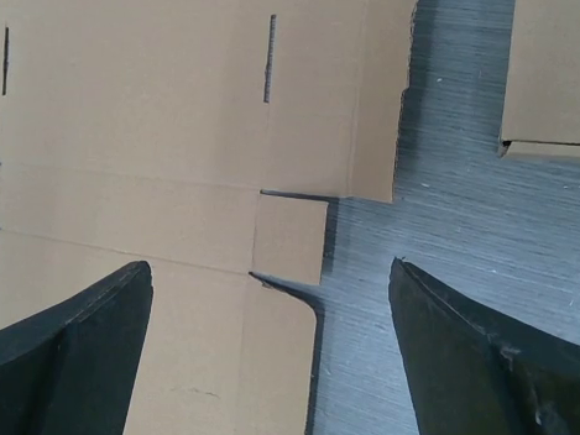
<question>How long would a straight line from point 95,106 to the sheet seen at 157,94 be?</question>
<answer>~61 mm</answer>
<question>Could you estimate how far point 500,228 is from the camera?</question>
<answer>~290 mm</answer>
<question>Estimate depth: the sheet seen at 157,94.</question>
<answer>~366 mm</answer>
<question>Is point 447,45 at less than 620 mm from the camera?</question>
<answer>yes</answer>
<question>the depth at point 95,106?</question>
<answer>~387 mm</answer>
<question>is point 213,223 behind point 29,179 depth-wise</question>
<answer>no</answer>
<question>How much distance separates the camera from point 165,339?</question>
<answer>~376 mm</answer>
